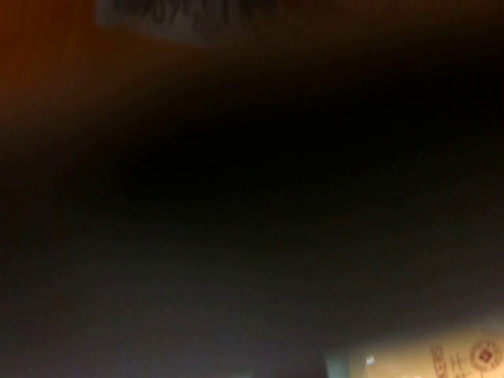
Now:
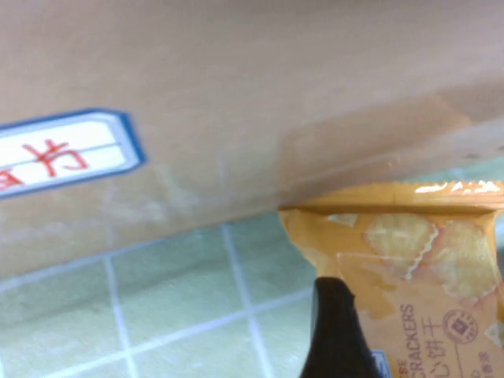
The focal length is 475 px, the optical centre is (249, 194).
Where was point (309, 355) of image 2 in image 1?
on the gripper
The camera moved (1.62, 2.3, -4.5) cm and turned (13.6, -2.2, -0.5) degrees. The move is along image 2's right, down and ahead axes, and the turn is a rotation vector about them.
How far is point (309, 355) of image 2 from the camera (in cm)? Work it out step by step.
Match in image 1: it moves with the camera, so can't triangulate
Depth ≈ 8.0 cm
